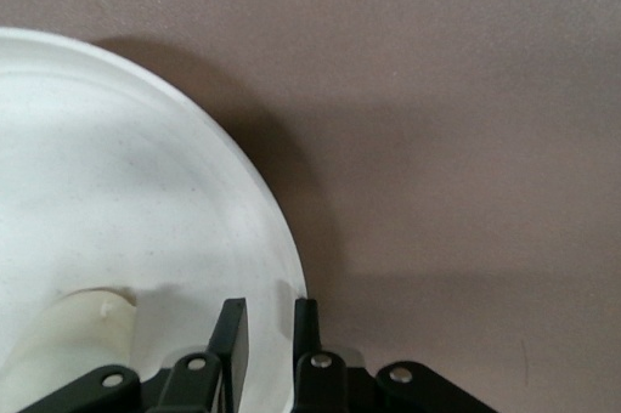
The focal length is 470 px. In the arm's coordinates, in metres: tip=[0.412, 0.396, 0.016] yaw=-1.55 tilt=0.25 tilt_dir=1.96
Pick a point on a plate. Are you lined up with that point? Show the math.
Plate: at (66, 171)
Spot straight below the gripper: (270, 321)
Gap right in the image ≈ -0.077 m
Gap up in the image ≈ 0.051 m
Image right, in the arm's axes = (cos(yaw), sin(yaw)) = (cos(-1.55), sin(-1.55)) = (0.021, -1.000)
Image up, in the arm's axes = (-sin(yaw), cos(yaw)) = (1.000, 0.021)
Move = gap right × image right + gap up × image up = -0.077 × (0.021, -1.000) + 0.051 × (1.000, 0.021) = (0.049, 0.078) m
New position = tip + move = (0.412, 0.396) + (0.049, 0.078) = (0.461, 0.474) m
Distance to move = √(0.049² + 0.078²) = 0.092 m
Lined up (within 0.02 m)? 0.092 ≥ 0.02, so no
